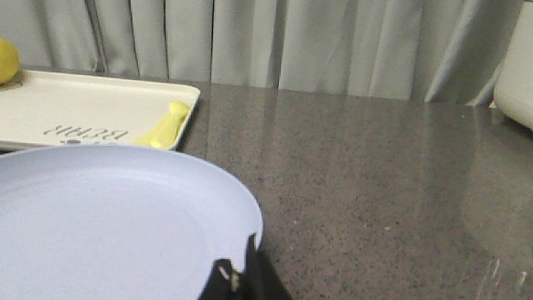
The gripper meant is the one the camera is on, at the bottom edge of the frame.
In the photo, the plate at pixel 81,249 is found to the left of the gripper.
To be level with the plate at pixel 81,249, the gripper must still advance 165 mm.
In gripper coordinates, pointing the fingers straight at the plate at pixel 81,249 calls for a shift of 105 mm to the left and 86 mm down.
